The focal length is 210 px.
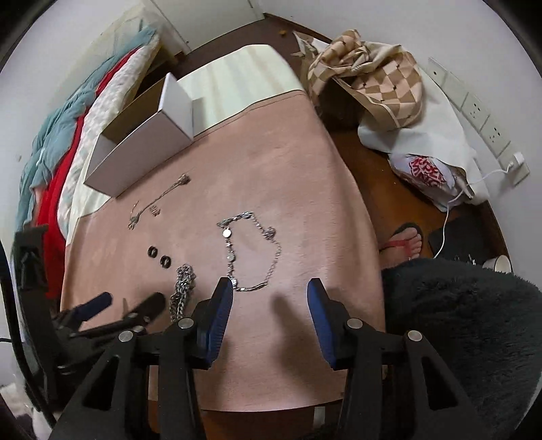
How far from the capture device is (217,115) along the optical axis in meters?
0.248

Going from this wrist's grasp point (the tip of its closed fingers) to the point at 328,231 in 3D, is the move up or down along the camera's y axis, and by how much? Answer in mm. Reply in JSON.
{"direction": "up", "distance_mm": 35}

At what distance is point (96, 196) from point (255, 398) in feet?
1.390

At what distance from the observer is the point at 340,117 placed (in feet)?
2.014

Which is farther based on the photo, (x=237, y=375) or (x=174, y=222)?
(x=174, y=222)

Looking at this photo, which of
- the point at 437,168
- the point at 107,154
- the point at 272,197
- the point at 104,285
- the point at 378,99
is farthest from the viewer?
the point at 378,99

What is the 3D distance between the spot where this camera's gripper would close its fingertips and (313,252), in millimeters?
51

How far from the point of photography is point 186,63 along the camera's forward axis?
1.396 metres

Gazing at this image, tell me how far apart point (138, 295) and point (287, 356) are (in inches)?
7.34

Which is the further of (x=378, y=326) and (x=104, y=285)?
(x=104, y=285)

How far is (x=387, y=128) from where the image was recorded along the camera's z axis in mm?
445

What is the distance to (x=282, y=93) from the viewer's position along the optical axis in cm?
22.5

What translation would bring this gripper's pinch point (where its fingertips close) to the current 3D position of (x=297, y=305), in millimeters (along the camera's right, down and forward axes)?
(21, 22, 24)

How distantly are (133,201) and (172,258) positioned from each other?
0.130m

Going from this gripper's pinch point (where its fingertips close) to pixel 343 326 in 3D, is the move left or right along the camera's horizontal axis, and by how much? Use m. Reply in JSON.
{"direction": "right", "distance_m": 0.028}

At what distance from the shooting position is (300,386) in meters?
0.132

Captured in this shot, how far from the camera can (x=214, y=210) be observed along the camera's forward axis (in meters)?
0.203

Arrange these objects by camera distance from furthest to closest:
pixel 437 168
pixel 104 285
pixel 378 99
pixel 378 99
pixel 437 168
pixel 104 285

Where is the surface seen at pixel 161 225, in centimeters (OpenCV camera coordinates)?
(-12.8, -0.5, 22.3)

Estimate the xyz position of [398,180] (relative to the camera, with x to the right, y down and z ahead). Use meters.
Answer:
(0.412, -0.158, 0.563)

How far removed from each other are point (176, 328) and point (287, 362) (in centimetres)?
11.3

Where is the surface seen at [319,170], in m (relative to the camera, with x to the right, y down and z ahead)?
(0.045, -0.055, 0.181)

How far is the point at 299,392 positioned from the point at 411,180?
22.25 inches

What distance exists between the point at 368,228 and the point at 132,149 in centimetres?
28.9

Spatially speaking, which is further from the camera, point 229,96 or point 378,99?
point 378,99

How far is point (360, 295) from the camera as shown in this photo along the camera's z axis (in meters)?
0.145

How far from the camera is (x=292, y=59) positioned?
925 millimetres
